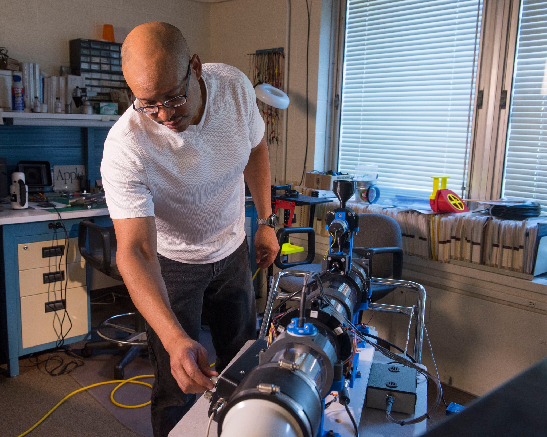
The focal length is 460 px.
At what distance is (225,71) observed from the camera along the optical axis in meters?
1.51

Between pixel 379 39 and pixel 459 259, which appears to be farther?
pixel 379 39

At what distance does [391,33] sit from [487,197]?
122 cm

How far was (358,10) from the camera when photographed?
3.13 meters

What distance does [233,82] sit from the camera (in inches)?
59.1

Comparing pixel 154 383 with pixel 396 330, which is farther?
pixel 396 330

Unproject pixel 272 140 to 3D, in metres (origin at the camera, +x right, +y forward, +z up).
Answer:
(-0.01, 3.52, 0.59)

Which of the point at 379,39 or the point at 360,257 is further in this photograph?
the point at 379,39

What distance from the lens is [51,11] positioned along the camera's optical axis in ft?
10.2

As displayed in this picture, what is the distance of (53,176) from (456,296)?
2.72m

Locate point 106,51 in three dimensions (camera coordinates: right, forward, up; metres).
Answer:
(-1.17, 3.23, 1.17)

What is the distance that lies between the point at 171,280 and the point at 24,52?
2.43 meters

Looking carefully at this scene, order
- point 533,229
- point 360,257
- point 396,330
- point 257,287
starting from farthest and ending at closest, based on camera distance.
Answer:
point 257,287 → point 396,330 → point 533,229 → point 360,257

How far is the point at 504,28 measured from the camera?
8.02ft

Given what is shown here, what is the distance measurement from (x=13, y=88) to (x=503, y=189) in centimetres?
293

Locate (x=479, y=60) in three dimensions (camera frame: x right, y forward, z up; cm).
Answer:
(114, 255, 87)

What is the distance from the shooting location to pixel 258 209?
5.80 ft

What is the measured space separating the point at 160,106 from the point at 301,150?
7.39 feet

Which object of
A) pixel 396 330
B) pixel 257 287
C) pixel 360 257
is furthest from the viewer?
pixel 257 287

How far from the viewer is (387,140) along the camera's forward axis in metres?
3.06

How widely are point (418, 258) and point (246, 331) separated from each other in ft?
4.39

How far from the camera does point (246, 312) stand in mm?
1618

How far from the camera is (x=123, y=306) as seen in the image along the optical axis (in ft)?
11.4
